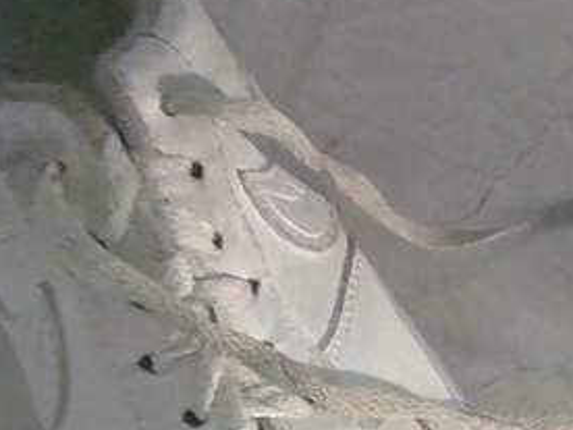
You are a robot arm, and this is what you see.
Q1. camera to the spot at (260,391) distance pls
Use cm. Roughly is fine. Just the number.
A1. 16

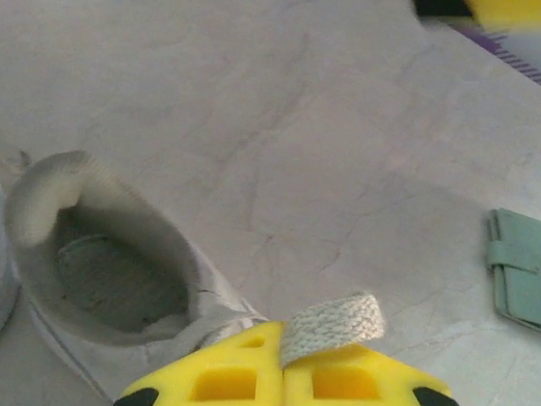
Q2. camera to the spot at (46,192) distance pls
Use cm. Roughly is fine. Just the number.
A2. 17

